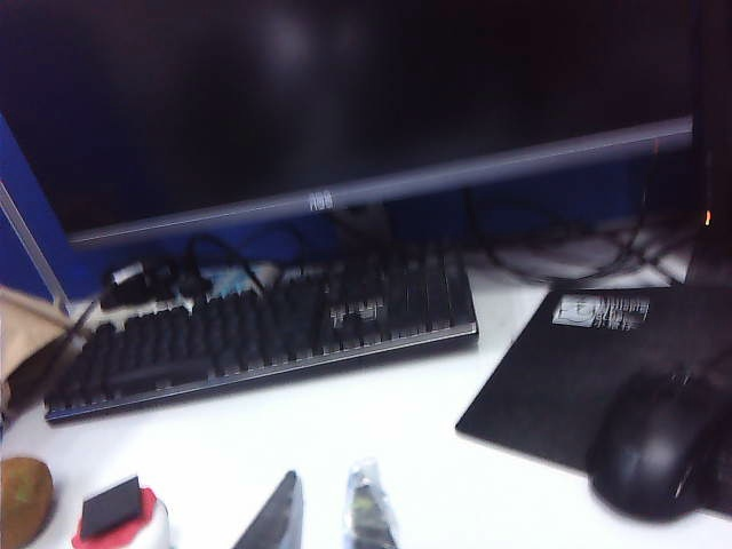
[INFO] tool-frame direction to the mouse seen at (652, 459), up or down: Down
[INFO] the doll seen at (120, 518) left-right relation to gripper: Left
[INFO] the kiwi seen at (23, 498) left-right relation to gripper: Left
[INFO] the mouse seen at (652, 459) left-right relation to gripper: Right
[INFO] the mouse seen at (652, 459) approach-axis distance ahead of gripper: 13.0 cm
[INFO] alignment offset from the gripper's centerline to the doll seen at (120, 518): Left: 14.4 cm, then down: 20.6 cm
